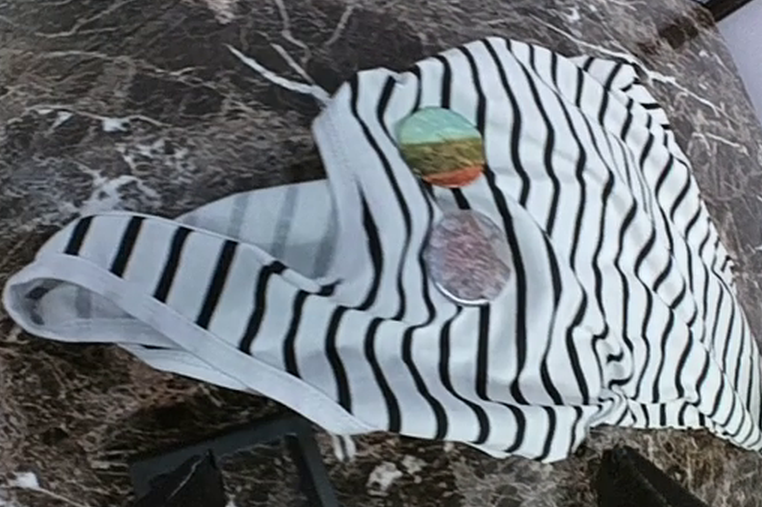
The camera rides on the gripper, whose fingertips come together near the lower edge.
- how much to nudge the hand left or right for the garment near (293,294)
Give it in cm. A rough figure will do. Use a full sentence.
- The horizontal offset in the image from the tool tip to the garment near (293,294) is 4 centimeters left.
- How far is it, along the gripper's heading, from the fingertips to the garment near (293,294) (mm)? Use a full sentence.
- The garment near (293,294) lies ahead of the gripper tips, along the gripper axis, by 96 millimeters.
